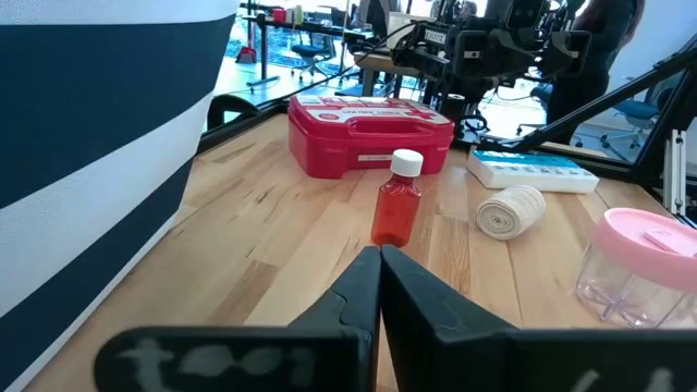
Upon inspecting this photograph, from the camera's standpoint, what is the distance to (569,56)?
0.469 meters

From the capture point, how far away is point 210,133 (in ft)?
1.927

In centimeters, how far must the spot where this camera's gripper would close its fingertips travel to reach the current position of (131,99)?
16.7

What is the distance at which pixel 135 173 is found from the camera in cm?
22.5

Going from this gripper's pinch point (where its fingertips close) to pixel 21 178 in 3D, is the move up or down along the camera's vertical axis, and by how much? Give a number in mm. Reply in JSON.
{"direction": "up", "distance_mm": 28}

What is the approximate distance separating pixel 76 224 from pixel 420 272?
0.196 m

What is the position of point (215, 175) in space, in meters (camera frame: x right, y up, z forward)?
(-0.193, 0.034, 0.500)

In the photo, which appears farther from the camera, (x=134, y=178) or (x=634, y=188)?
(x=634, y=188)

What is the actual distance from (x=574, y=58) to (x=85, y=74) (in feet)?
1.876

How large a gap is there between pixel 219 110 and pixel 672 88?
83.0 centimetres

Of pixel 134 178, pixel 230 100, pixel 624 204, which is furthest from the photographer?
pixel 230 100

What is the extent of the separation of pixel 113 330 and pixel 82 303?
0.043m

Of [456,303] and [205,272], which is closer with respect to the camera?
[456,303]

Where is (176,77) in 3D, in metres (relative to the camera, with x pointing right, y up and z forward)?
(-0.112, 0.078, 0.224)

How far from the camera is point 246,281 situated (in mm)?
327

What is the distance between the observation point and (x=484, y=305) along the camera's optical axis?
0.337 meters

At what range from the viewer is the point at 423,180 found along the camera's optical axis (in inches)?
22.55

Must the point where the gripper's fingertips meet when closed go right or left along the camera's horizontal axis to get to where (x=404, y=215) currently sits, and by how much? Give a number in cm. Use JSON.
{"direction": "right", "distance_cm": 4.6}

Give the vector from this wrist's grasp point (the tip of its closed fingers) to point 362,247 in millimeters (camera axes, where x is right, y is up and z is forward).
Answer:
(2, -34, 285)

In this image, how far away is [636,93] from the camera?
2.023 ft

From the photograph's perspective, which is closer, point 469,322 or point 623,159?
point 469,322

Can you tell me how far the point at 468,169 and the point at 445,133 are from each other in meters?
0.102

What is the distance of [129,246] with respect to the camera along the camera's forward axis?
266 millimetres

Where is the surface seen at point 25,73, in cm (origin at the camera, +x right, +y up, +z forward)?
(-11.8, 4.6, 12.7)

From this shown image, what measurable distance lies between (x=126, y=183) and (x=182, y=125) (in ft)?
0.210

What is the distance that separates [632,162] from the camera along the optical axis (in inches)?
27.49

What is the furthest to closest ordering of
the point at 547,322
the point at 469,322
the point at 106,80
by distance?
the point at 547,322, the point at 106,80, the point at 469,322
